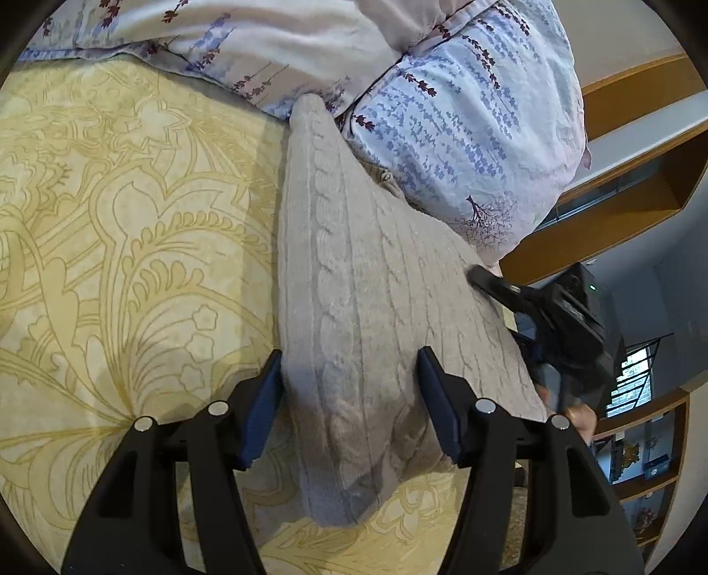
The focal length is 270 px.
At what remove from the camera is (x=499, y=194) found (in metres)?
0.284

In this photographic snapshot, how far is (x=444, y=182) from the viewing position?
25.4 cm

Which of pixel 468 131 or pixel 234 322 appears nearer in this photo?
pixel 234 322

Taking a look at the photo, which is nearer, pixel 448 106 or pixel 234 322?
pixel 234 322

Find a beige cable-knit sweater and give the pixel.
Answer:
(367,292)

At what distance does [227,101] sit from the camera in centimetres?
14.7

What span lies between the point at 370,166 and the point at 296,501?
25.4cm

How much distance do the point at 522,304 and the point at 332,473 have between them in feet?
0.582

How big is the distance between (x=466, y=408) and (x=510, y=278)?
5.708 feet

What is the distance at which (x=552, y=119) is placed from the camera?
0.228m

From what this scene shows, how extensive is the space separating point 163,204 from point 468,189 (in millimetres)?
285

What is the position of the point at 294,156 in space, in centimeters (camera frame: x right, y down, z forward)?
(-3.5, -8.0, 14.8)

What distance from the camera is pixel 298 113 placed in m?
0.164

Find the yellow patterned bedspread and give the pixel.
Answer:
(111, 230)

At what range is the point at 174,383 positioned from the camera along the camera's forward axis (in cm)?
8.1

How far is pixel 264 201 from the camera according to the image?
0.144 m

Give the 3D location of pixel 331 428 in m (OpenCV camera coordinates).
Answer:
(-0.008, 0.051, 0.091)

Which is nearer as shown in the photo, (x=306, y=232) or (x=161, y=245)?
(x=161, y=245)

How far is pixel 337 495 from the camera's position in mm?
83
